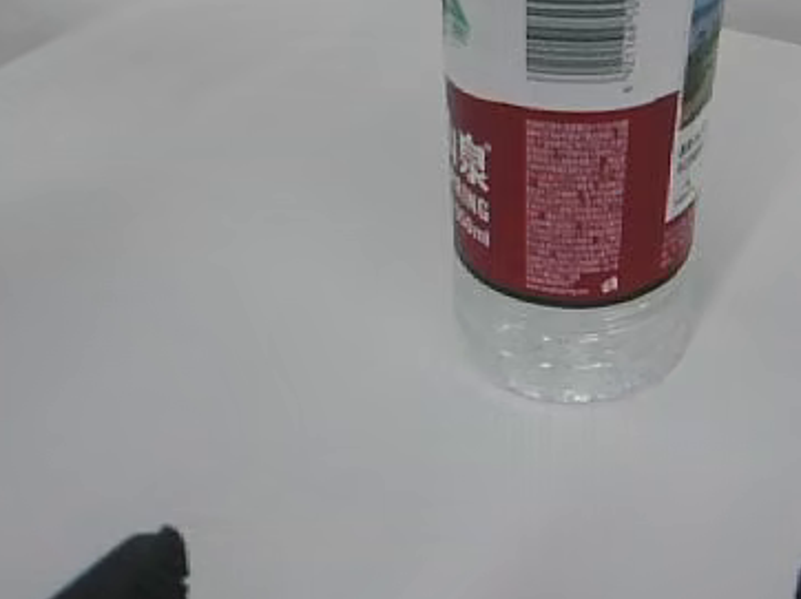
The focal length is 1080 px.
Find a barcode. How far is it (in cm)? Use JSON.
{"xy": [583, 7], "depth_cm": 21.3}
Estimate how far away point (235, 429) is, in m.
0.282
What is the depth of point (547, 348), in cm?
27.2
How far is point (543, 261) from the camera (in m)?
0.253
